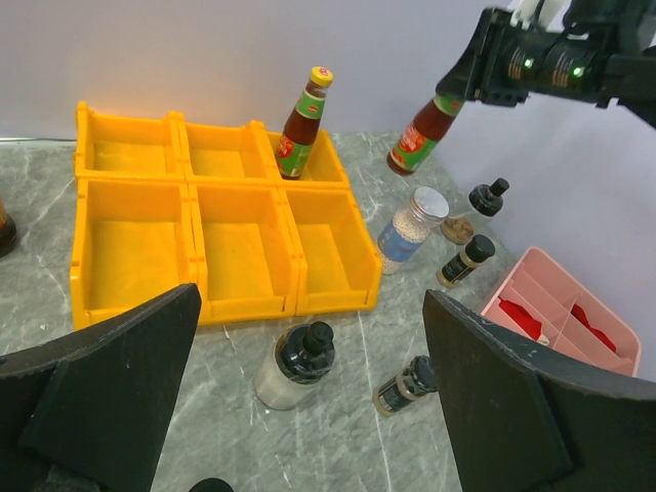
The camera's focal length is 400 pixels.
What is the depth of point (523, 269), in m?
0.69
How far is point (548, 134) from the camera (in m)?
0.74
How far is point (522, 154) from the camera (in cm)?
78.8
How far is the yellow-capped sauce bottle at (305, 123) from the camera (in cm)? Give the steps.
Actual size ≈ 4.4 cm
Edges: (289, 118), (317, 127)
Apparent size = √((317 - 289)² + (127 - 118)²) = 29 px
Depth = focal length · actual size / apparent size = 400 · 4.4 / 29 = 60.7 cm
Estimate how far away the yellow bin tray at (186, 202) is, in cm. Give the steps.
Actual size ≈ 35.9 cm
Edges: (77, 215), (361, 215)
Apparent size = 361 - 77 = 284 px
Depth = focal length · actual size / apparent size = 400 · 35.9 / 284 = 50.6 cm
